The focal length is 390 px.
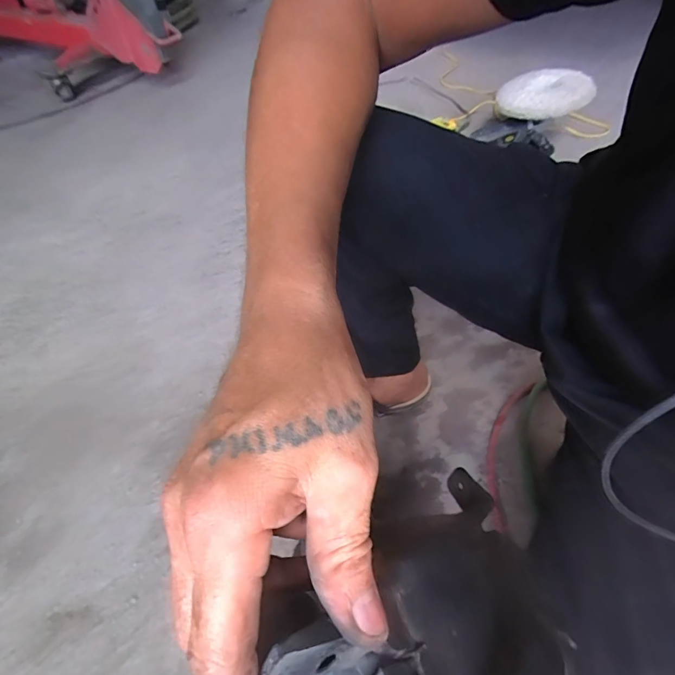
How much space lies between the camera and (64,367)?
2.511 ft

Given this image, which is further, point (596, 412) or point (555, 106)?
point (555, 106)

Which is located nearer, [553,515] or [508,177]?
[553,515]

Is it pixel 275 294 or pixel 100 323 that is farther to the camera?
pixel 100 323

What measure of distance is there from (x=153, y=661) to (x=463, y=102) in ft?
5.468

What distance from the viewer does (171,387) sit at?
727 mm

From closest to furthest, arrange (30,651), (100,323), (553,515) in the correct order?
(553,515) < (30,651) < (100,323)

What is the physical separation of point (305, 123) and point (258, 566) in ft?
0.647

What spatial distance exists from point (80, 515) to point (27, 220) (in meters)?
0.823

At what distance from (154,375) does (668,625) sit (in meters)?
0.762

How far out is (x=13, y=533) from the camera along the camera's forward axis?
59.1 cm

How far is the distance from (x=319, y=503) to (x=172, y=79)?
5.908 feet

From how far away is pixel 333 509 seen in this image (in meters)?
0.139

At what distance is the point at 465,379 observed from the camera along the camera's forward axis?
0.714 meters

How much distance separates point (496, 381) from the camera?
2.318 ft

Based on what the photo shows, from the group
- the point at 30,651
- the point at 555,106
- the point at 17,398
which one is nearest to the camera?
the point at 30,651

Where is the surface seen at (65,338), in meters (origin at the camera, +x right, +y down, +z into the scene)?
(-0.565, 0.002, 0.807)

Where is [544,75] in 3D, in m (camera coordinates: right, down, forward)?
(0.572, -0.723, 1.075)

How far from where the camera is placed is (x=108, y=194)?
110.8 cm

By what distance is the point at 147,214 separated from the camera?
41.87 inches

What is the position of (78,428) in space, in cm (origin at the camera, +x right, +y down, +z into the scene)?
(-45.8, 16.2, 68.9)

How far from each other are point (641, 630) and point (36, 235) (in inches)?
51.51

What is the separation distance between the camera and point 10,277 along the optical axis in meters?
0.922
